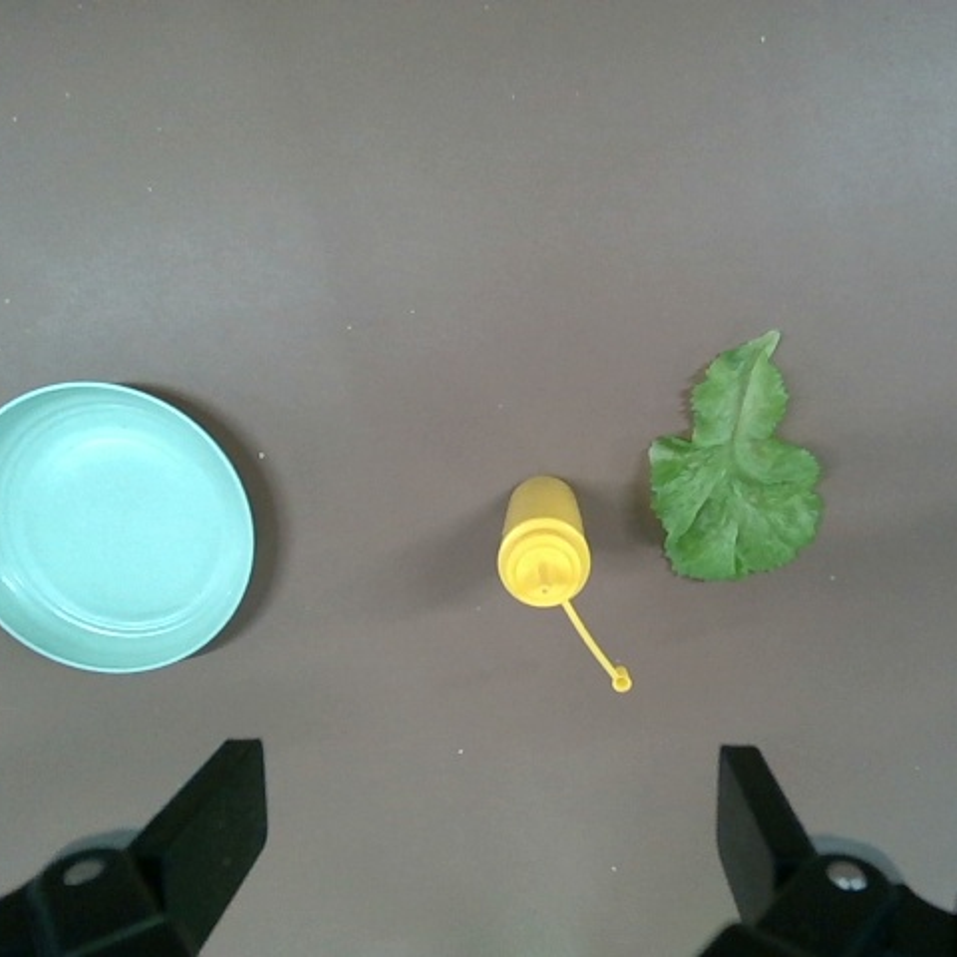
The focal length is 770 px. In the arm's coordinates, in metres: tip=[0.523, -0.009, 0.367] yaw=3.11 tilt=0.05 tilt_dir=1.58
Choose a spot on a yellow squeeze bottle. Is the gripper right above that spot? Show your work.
Yellow squeeze bottle: pixel (547, 559)
Going straight down, the gripper lands at: (523, 518)
Offset right in the picture ≈ 0.012 m
Offset up in the picture ≈ -0.015 m
Picture right, in the arm's axes = (cos(yaw), sin(yaw)) = (cos(3.11), sin(3.11)) = (-1.000, 0.032)
Picture up, in the arm's axes = (-sin(yaw), cos(yaw)) = (-0.032, -1.000)
Move = offset right × picture right + offset up × picture up = 0.012 × (-1.000, 0.032) + (-0.015) × (-0.032, -1.000) = (-0.012, 0.015) m
Goal = tip + move = (0.523, -0.009) + (-0.012, 0.015) = (0.511, 0.006) m
Distance to move = √((-0.012)² + 0.015²) = 0.019 m
Lined up (within 0.02 m)? 0.019 < 0.02, so yes
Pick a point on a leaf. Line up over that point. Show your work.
Leaf: pixel (736, 503)
Going straight down, the gripper lands at: (523, 518)
Offset right in the picture ≈ 0.143 m
Offset up in the picture ≈ -0.015 m
Picture right, in the arm's axes = (cos(yaw), sin(yaw)) = (cos(3.11), sin(3.11)) = (-1.000, 0.032)
Picture up, in the arm's axes = (-sin(yaw), cos(yaw)) = (-0.032, -1.000)
Move = offset right × picture right + offset up × picture up = 0.143 × (-1.000, 0.032) + (-0.015) × (-0.032, -1.000) = (-0.143, 0.020) m
Goal = tip + move = (0.523, -0.009) + (-0.143, 0.020) = (0.380, 0.011) m
Distance to move = √((-0.143)² + 0.020²) = 0.144 m
Lined up before moving (within 0.02 m)? 0.144 ≥ 0.02, so no
